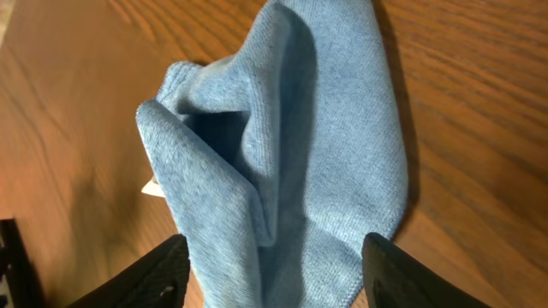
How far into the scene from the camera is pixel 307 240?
186 millimetres

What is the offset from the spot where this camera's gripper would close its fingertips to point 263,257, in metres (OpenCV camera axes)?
(-0.006, 0.039, 0.102)

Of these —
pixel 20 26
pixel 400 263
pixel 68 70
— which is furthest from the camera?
pixel 20 26

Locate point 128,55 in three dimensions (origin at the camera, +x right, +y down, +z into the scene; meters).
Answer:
(-0.169, -0.115, 0.326)

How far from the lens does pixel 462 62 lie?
0.149 m

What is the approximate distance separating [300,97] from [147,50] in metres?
0.206

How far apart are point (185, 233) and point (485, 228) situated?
169 millimetres

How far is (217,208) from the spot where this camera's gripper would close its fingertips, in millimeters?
79

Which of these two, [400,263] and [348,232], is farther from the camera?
[348,232]

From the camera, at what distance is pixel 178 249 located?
0.284 ft

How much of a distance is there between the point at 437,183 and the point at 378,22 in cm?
10.5

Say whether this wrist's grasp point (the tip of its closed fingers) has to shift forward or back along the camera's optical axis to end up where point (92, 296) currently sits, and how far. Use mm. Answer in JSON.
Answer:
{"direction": "back", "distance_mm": 38}

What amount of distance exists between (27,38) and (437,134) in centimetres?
68.1

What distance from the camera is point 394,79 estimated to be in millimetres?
167

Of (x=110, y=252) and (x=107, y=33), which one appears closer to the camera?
(x=110, y=252)

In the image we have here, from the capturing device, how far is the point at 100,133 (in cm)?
34.3

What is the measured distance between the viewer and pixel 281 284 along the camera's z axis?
190 millimetres

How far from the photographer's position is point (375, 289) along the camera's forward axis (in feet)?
0.275

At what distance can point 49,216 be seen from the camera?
0.396 m

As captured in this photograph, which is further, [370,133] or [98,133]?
[98,133]

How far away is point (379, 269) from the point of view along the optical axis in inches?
3.15

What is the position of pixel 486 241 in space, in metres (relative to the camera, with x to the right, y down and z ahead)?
(0.108, 0.045, 0.138)

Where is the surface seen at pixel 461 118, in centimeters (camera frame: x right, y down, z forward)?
(10.2, -1.8, 14.8)

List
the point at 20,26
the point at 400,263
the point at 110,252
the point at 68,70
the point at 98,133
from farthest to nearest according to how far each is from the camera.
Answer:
the point at 20,26 > the point at 68,70 > the point at 98,133 > the point at 110,252 > the point at 400,263

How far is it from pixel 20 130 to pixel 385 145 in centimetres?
60.5

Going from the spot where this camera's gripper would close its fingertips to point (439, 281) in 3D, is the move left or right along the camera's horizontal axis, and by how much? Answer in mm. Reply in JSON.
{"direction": "right", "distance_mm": 38}

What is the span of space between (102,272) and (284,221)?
25.0 centimetres
